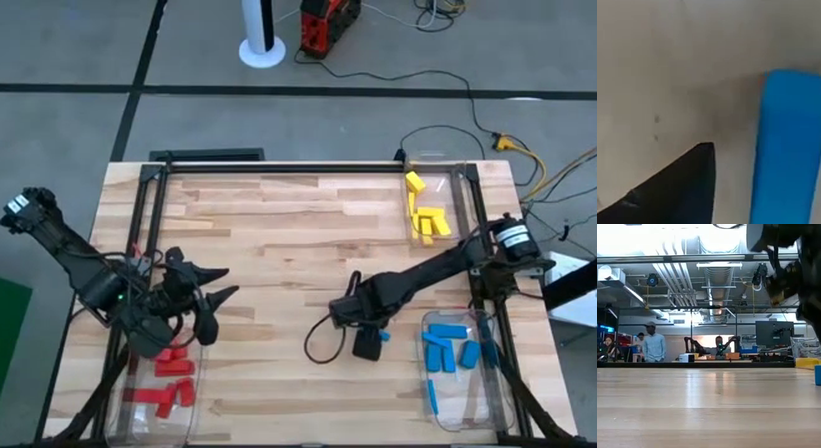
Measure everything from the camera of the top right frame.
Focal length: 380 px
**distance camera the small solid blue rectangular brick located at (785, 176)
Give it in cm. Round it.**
Somewhere near 9 centimeters.

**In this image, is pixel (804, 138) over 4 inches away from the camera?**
No.

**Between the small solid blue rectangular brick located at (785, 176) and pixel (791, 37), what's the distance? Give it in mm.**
About 34 millimeters.

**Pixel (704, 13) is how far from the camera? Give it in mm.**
Pixel (704, 13) sits about 95 millimeters away.

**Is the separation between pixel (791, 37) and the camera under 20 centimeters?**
Yes.

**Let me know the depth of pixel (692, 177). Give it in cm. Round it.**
About 8 centimeters.

